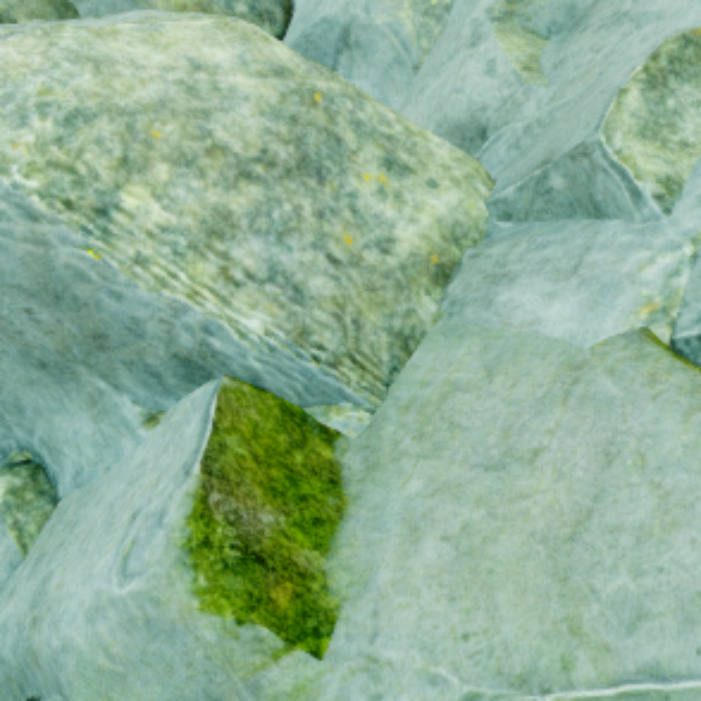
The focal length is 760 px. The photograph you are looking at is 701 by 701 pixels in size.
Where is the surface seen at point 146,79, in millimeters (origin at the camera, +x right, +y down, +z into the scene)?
(-814, -1089, 2919)

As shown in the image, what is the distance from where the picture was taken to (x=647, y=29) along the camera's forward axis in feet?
15.5

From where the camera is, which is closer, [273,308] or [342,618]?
[342,618]

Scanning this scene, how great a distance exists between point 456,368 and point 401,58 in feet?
21.2

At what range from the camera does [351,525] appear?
265cm

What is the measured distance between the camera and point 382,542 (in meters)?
2.52

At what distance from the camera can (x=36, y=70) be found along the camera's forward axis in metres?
2.78

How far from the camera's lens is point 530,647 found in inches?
80.1

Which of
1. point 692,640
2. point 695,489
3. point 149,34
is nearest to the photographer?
point 692,640

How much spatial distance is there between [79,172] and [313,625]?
1691 millimetres

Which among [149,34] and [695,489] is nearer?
[695,489]

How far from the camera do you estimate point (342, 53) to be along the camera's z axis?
8.64 m

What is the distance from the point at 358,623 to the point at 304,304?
1.17m

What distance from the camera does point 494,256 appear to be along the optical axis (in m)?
3.34

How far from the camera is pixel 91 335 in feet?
9.65

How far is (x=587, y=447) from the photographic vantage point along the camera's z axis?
2.33m

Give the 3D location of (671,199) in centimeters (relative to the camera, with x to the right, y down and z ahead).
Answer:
(122, -59, 281)

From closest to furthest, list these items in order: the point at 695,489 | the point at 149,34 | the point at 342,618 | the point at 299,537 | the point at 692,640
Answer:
the point at 692,640 < the point at 695,489 < the point at 342,618 < the point at 299,537 < the point at 149,34

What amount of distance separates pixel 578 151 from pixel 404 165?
2.89ft

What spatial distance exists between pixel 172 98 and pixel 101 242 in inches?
27.0

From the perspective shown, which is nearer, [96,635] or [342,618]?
[342,618]

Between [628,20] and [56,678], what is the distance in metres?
4.99

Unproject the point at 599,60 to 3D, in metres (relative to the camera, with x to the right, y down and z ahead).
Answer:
(1.75, -2.04, 5.02)
